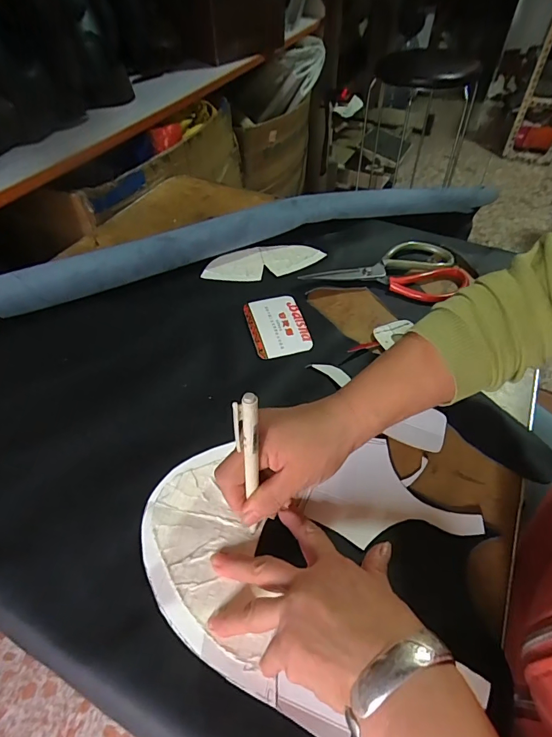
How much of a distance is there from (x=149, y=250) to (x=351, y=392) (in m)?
0.318

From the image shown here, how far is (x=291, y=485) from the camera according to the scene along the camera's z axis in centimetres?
27.1

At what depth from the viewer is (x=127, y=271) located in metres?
0.481

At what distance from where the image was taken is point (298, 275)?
51.1 cm

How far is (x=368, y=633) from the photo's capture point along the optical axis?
0.205 meters

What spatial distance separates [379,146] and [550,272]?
72.11 inches

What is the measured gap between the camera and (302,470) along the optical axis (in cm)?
27.3

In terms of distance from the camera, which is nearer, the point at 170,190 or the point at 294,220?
the point at 294,220

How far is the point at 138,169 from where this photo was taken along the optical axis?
641mm

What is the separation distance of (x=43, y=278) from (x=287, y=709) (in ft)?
1.501

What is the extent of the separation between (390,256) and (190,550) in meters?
0.415

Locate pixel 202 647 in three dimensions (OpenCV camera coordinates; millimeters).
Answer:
(-48, 184, 266)

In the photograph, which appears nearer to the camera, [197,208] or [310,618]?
[310,618]

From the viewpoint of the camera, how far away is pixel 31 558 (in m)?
0.299

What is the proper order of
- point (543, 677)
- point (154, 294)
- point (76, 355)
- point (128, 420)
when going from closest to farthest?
point (543, 677), point (128, 420), point (76, 355), point (154, 294)

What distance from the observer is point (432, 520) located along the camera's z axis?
0.316 meters

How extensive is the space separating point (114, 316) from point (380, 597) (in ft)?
1.284

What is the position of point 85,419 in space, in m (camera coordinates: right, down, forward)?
(-0.181, 0.048, 0.383)

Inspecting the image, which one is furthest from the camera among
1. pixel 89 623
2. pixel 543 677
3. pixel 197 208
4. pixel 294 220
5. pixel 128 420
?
pixel 197 208

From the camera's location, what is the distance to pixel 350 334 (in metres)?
0.454

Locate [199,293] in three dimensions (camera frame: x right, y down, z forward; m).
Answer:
(-0.096, -0.094, 0.501)

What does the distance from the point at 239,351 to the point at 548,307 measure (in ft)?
0.908

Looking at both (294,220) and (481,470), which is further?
(294,220)
